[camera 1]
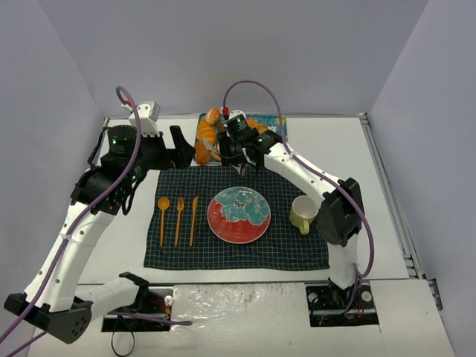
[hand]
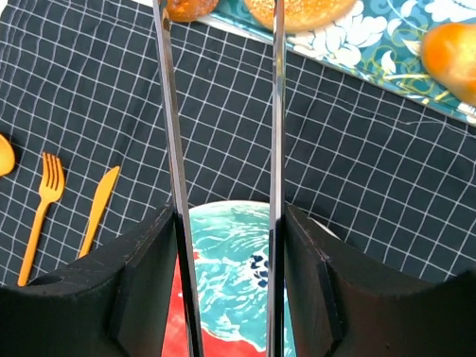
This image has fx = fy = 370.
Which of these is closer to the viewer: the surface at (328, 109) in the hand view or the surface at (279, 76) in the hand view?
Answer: The surface at (279, 76) in the hand view.
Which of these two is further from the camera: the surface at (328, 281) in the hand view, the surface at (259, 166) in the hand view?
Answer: The surface at (259, 166) in the hand view.
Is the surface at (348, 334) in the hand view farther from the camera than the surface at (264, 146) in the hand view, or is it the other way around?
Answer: The surface at (264, 146) in the hand view.
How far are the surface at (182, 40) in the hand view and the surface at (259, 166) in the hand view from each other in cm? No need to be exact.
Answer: About 12 cm.
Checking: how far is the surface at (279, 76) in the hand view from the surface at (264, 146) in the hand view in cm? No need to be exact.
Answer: About 16 cm.
